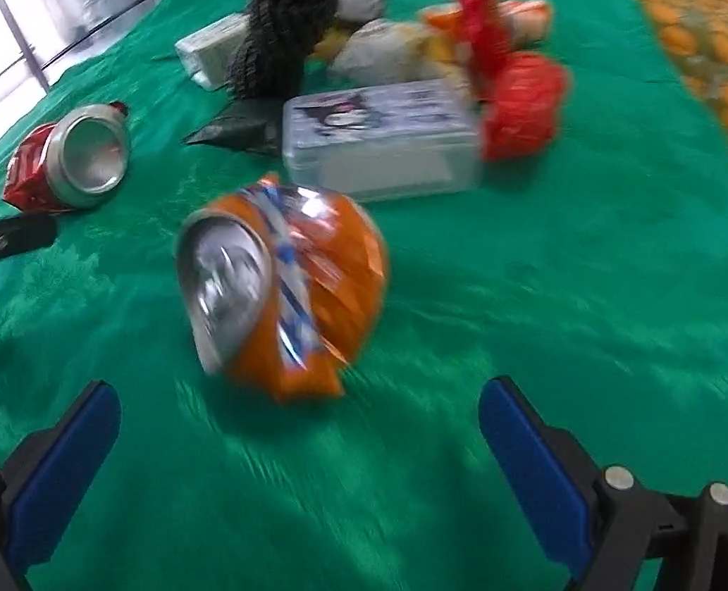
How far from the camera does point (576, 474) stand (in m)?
0.075

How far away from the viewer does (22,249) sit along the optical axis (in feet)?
0.494

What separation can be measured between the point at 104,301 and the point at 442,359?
0.158 m

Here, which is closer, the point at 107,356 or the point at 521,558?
the point at 521,558

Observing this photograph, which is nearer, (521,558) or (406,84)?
(521,558)

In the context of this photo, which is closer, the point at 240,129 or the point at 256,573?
the point at 256,573

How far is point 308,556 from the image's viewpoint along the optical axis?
4.66 inches

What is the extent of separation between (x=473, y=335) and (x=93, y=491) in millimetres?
158

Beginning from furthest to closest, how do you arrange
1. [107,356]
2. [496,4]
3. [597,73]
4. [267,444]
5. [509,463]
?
1. [597,73]
2. [496,4]
3. [107,356]
4. [267,444]
5. [509,463]

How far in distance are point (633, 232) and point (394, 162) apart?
0.122 m

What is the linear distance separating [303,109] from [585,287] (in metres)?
0.160

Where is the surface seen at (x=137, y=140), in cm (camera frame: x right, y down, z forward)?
(-16.3, -11.3, 27.1)

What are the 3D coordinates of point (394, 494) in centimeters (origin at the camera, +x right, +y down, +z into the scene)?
(1.1, 6.4, 13.0)

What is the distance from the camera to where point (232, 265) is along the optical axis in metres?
0.127

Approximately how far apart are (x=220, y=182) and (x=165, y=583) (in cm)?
20.0

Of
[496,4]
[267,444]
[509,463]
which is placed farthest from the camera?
[496,4]

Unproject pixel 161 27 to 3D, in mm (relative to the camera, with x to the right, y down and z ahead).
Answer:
(-251, -348, 438)

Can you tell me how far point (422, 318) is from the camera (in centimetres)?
16.6

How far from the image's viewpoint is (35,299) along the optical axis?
0.191 m

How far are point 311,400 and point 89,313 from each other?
121 millimetres

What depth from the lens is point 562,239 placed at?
182 millimetres

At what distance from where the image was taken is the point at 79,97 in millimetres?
347

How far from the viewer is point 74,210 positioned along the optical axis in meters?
0.229
